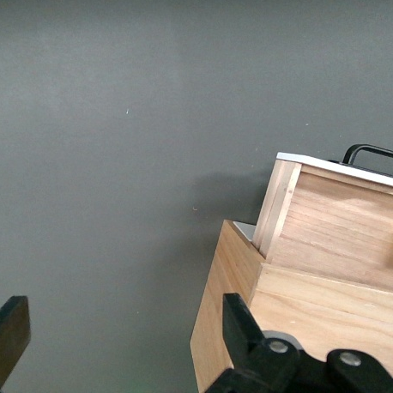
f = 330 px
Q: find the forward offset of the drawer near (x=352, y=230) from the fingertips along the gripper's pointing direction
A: 304 mm.
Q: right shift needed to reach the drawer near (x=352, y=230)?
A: Yep.
